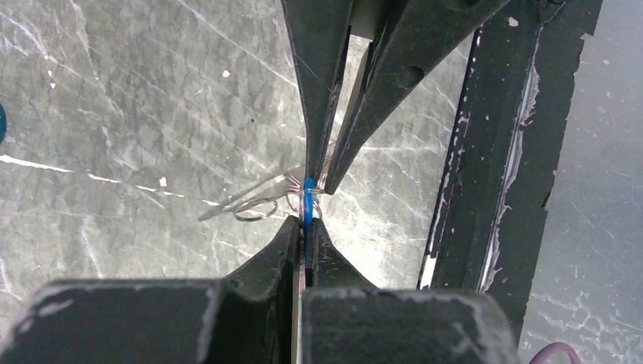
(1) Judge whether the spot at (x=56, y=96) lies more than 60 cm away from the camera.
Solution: no
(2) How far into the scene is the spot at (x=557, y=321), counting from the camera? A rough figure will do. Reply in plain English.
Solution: Depth: 34 cm.
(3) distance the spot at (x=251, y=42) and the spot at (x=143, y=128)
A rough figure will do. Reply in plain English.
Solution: Estimated: 12 cm.
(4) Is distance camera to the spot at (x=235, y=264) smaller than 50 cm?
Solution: yes
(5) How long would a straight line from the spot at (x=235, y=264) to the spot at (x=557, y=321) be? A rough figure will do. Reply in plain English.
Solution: They're about 34 cm apart.
